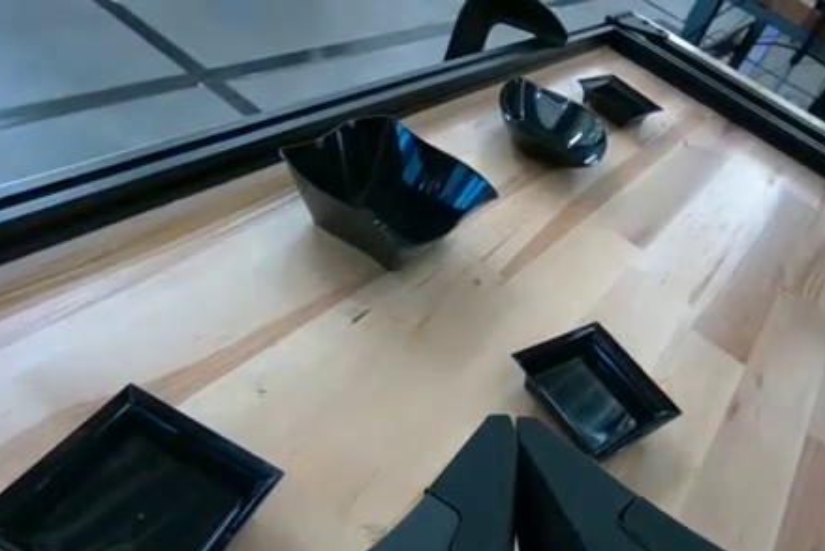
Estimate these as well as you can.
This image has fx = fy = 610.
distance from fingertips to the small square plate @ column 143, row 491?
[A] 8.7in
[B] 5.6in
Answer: [B] 5.6in
